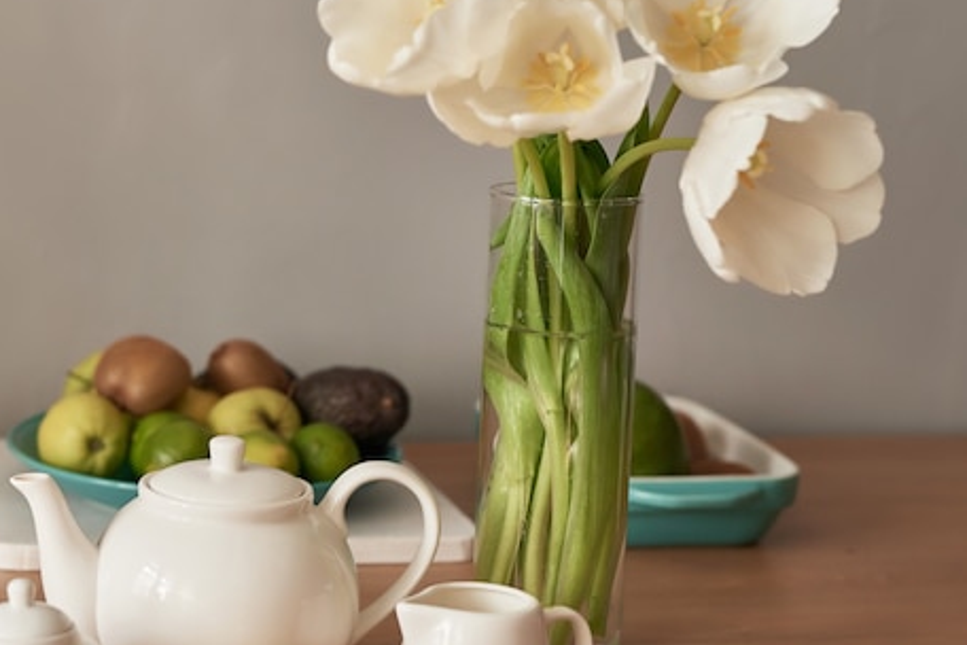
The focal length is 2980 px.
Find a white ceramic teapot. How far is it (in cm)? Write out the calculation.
Location: (221, 573)
Endpoints: (43, 582), (429, 561)
Size in pixels = sqrt((429 - 43)^2 + (582 - 561)^2) = 387 px
Real size: about 18.4 cm
Depth = focal length * real size / size in pixels = 2980 * 18.4 / 387 = 141.7 cm
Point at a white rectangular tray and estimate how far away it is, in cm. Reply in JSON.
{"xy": [18, 535], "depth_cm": 170.9}
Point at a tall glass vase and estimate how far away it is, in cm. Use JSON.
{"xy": [560, 414], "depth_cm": 147.3}
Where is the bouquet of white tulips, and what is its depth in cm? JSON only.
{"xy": [599, 141], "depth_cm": 151.7}
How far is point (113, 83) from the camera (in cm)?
198.1
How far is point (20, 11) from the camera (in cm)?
195.7
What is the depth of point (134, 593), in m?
1.420
